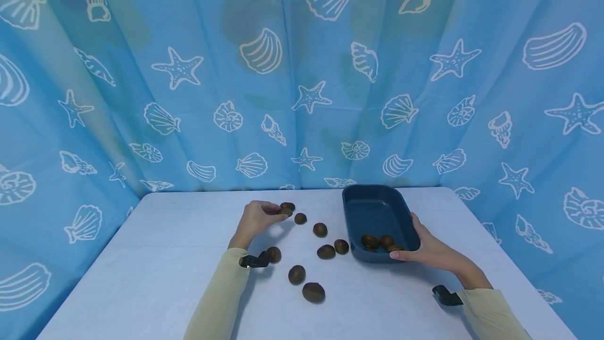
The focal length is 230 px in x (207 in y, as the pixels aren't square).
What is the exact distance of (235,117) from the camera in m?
0.611

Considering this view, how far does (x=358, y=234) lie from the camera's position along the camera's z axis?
1.960 ft

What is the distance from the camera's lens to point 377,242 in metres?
0.579

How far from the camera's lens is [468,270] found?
42.8 centimetres

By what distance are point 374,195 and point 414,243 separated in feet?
0.550

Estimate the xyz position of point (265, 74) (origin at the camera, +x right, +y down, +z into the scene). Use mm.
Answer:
(-72, -242, 531)

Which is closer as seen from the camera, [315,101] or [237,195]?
[315,101]

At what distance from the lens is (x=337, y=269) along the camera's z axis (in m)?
0.538

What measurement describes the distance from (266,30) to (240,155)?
13.97 inches

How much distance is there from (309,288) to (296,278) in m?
0.039

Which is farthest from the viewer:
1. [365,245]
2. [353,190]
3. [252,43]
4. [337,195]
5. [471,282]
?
[337,195]

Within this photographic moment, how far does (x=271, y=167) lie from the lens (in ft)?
2.368

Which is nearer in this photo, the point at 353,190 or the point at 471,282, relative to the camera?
the point at 471,282

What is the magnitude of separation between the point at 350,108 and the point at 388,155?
0.216 metres

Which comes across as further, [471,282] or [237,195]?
[237,195]

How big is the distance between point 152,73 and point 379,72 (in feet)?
1.633

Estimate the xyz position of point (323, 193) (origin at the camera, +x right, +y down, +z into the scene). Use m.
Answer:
(0.089, 0.081, 0.764)

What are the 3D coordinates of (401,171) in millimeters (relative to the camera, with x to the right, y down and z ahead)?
(322, 2, 724)

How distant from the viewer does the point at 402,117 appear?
61.4cm

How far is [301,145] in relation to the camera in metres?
0.662

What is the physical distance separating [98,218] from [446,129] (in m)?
0.943

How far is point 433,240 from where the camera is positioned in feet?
1.618

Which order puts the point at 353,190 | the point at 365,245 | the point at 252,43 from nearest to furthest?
the point at 252,43, the point at 365,245, the point at 353,190
